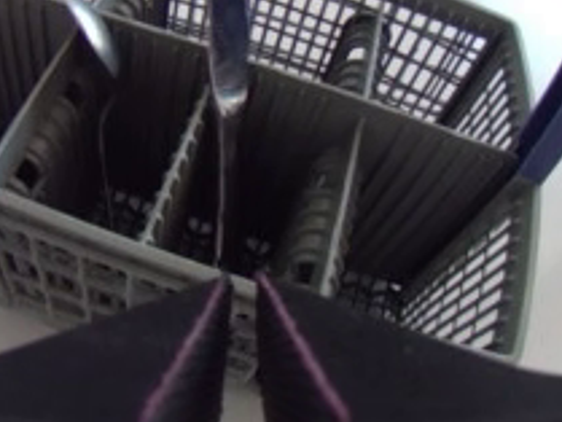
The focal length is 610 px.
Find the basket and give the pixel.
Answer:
(79, 202)

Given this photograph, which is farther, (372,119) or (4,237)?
(372,119)

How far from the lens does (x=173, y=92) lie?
0.22 m

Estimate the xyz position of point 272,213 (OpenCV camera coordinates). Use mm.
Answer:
(-3, 1, 252)

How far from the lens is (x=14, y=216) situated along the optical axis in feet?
0.53

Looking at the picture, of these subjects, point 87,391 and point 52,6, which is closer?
point 87,391

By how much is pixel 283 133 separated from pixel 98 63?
0.234 ft

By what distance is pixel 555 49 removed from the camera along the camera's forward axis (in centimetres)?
42.9

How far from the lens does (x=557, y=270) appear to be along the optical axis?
0.33m

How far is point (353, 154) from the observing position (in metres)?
0.21

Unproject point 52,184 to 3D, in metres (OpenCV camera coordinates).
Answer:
(-0.077, -0.008, 0.195)

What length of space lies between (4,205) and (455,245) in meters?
0.17

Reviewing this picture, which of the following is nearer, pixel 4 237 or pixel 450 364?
pixel 450 364

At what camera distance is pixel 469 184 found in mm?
213

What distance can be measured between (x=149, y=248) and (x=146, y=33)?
3.25 inches

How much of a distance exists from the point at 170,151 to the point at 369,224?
0.09 m

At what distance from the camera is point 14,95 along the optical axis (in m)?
0.22

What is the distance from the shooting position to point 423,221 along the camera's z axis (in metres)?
0.24
